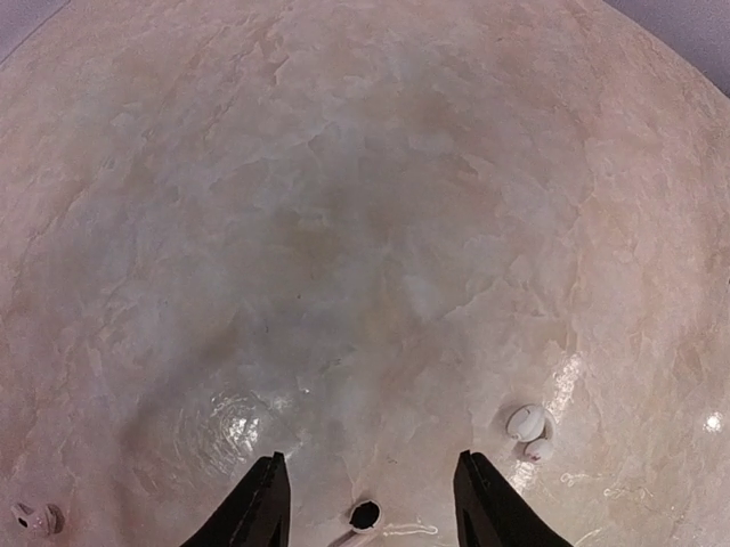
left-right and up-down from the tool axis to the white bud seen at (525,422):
Right by 6.7 cm / down by 3.9 cm.
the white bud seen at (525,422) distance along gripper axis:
5.0 cm.
